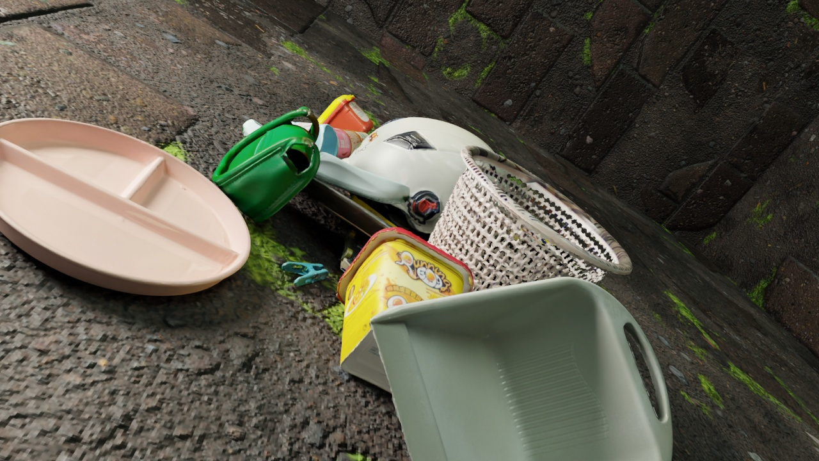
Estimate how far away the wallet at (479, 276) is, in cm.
90.1
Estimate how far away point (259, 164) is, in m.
0.625
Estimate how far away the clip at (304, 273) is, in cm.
61.2
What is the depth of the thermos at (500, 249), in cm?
88.6
